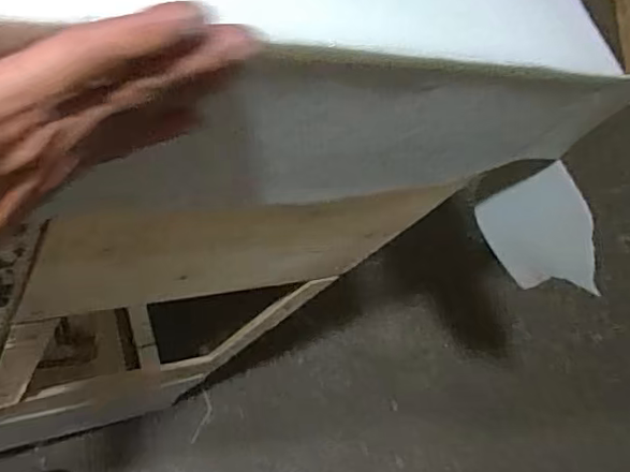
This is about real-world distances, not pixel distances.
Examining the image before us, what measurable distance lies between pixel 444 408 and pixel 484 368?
0.11 metres

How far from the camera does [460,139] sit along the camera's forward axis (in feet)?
1.49

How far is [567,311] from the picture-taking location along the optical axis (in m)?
1.23

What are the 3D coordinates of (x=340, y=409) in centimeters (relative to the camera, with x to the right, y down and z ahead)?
(5.0, 33.7, 120.6)

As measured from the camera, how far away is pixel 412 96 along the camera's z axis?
1.202 feet

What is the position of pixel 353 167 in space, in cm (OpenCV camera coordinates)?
(2.7, -4.8, 43.4)

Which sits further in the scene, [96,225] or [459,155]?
[459,155]

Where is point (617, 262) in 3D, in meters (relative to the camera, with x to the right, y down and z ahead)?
(0.632, 0.055, 1.331)

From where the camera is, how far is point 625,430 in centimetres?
123.2

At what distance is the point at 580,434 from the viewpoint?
1.21 m

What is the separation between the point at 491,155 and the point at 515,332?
827 mm

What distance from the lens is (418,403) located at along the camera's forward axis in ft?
4.01

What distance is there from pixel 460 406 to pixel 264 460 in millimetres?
395

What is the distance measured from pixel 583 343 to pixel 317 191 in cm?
94.6

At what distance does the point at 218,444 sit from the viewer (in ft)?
3.90

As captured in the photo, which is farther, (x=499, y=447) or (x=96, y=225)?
(x=499, y=447)

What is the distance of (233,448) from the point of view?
3.901 ft

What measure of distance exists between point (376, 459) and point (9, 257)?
3.114 feet

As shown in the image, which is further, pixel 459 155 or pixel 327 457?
pixel 327 457

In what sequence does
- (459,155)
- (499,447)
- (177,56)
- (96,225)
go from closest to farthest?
(177,56) < (96,225) < (459,155) < (499,447)

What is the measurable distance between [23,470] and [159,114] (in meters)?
1.10

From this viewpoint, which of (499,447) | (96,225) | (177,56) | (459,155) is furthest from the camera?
(499,447)

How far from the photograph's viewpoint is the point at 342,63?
0.31 meters
